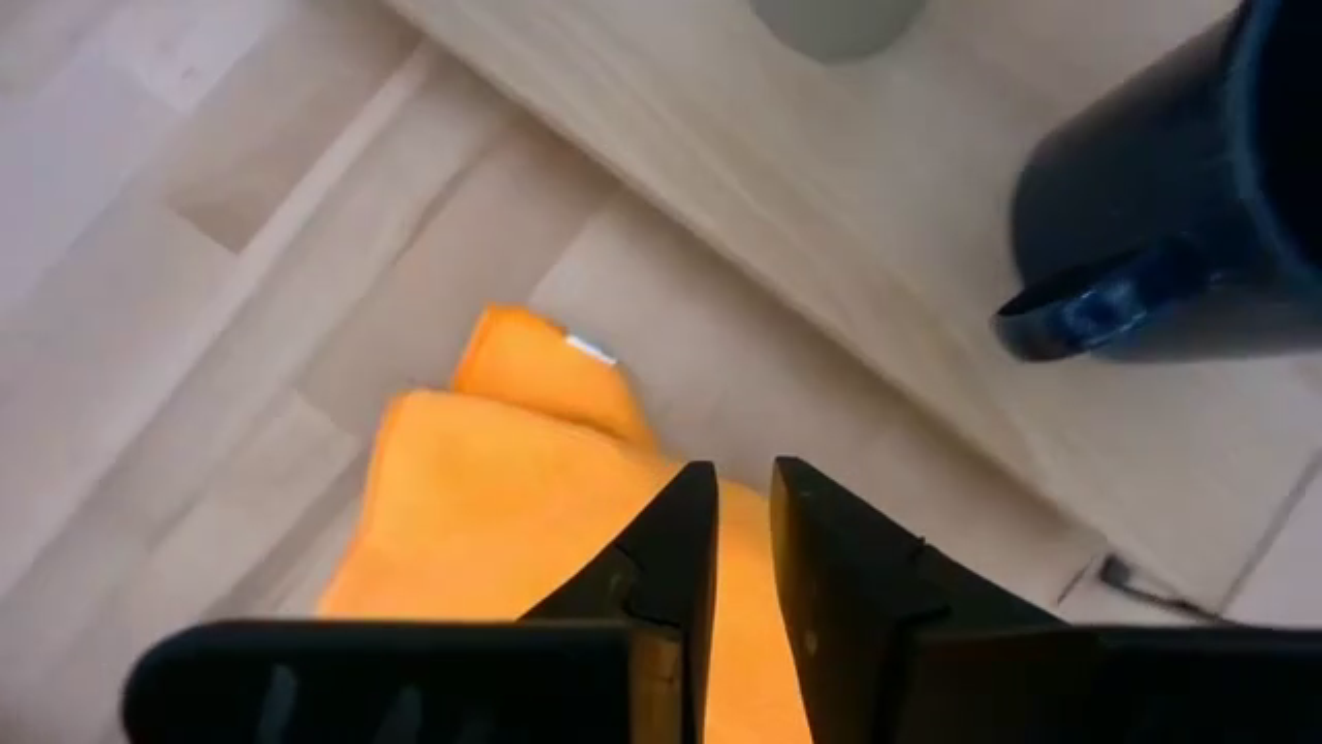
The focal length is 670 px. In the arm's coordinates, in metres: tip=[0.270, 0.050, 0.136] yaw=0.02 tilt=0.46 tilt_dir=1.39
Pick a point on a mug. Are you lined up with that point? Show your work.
Mug: at (1178, 187)
Spot straight below the gripper: (658, 469)
Error right in the image ≈ 0.109 m
Error up in the image ≈ 0.067 m
Image right, in the arm's axes = (cos(yaw), sin(yaw)) = (cos(0.02), sin(0.02)) = (1.000, 0.020)
Image up, in the arm's axes = (-sin(yaw), cos(yaw)) = (-0.020, 1.000)
Move = error right · image right + error up · image up = 0.109 · (1.000, 0.020) + 0.067 · (-0.020, 1.000) = (0.108, 0.069) m
New position = tip + move = (0.270, 0.050) + (0.108, 0.069) = (0.378, 0.119) m
Distance to move = √(0.108² + 0.069²) = 0.128 m
Lined up (within 0.02 m)? 0.128 ≥ 0.02, so no
